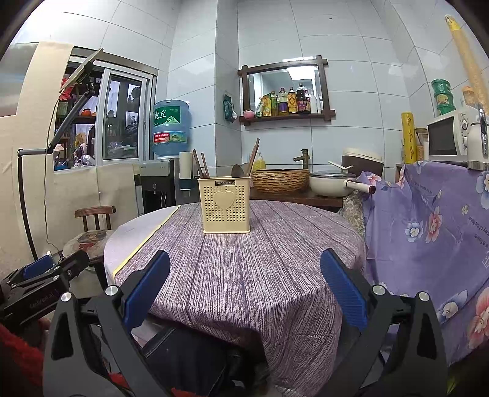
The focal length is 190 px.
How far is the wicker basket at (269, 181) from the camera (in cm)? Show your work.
Real span ≈ 13.3 cm
Edge pixels: (280, 169), (280, 193)
Apparent span = 193 - 169 = 24 px
Distance from the camera = focal length * real span / apparent span = 190 * 13.3 / 24 = 105.3 cm
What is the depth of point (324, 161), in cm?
129.1
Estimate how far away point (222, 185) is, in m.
0.48
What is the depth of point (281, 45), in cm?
121.4
